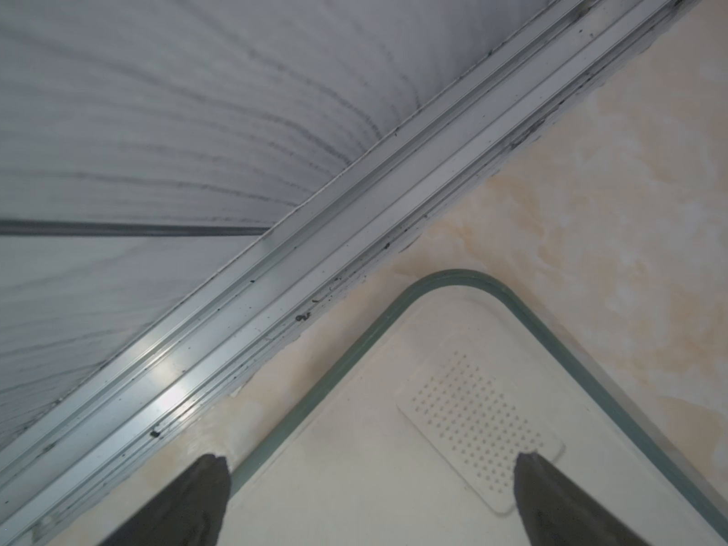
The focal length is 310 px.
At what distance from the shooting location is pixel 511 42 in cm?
18.4

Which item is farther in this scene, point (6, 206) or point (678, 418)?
point (678, 418)

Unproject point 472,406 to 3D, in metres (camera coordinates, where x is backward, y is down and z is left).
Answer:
(-0.146, 0.059, -0.051)

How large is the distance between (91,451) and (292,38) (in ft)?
0.72

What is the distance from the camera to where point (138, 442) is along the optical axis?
0.16 m

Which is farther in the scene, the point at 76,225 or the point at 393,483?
the point at 393,483

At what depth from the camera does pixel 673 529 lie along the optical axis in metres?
0.15

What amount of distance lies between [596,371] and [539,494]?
3.98 inches

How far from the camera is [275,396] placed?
0.464 ft

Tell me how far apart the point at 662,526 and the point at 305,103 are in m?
0.24

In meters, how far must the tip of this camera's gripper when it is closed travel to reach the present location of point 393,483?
0.06

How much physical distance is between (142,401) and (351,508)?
129 mm

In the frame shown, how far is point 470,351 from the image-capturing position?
14.9 cm

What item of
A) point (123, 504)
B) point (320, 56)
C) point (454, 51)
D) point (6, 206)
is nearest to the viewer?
point (6, 206)

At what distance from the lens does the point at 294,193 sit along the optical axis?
176mm

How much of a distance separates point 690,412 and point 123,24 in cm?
25.9

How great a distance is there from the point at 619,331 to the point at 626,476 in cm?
6.4

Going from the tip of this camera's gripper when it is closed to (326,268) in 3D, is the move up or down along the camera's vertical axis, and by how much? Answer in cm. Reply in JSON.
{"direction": "up", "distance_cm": 5.4}

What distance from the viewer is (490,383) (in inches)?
5.82

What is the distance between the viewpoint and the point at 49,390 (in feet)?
0.54

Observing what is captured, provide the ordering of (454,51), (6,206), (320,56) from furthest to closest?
(454,51) > (320,56) > (6,206)

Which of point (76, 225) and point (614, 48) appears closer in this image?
point (76, 225)

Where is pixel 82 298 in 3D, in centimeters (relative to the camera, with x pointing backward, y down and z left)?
(-13.0, 1.0, 12.4)

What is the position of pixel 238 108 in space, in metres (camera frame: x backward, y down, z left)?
(-0.110, -0.056, 0.046)

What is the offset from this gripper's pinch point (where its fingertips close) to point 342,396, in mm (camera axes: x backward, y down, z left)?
(-48, 3, 7)

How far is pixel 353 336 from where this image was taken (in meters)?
0.15

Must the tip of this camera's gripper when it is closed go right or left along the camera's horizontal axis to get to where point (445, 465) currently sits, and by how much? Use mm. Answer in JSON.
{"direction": "right", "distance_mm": 41}
